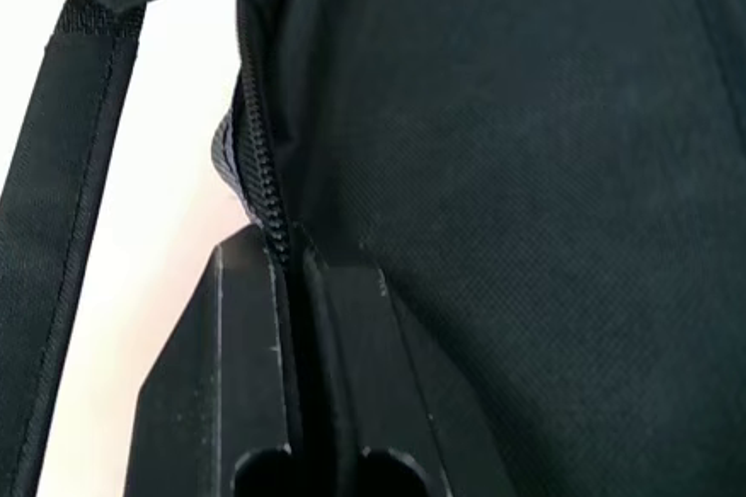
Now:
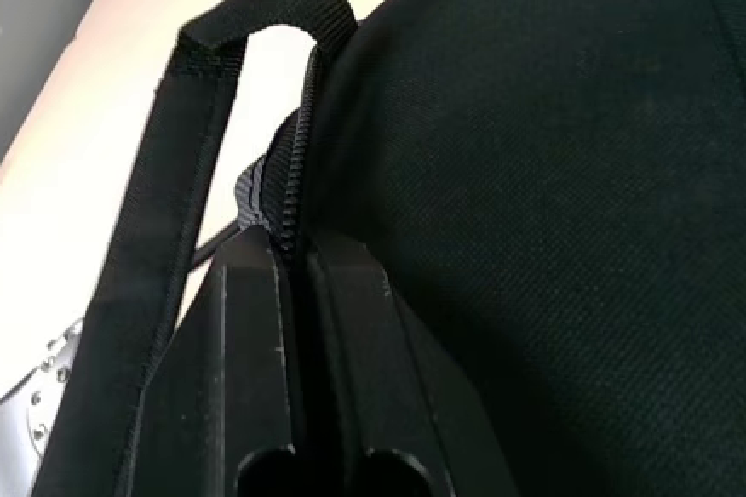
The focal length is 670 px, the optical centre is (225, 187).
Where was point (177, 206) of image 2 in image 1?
moved
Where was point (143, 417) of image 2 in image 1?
on the gripper
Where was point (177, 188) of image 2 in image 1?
moved
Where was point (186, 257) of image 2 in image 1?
on the gripper
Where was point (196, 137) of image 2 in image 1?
moved
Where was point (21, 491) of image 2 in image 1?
out of view
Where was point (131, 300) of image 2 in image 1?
on the gripper
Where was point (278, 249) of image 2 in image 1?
on the gripper
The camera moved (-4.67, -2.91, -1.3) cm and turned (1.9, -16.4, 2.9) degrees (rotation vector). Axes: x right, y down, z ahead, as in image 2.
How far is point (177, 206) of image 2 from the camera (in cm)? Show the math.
Match in image 1: it moved, so can't triangulate
Depth ≈ 11.3 cm
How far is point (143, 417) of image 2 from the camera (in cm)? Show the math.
Match in image 1: it moves with the camera, so can't triangulate
Depth ≈ 6.2 cm
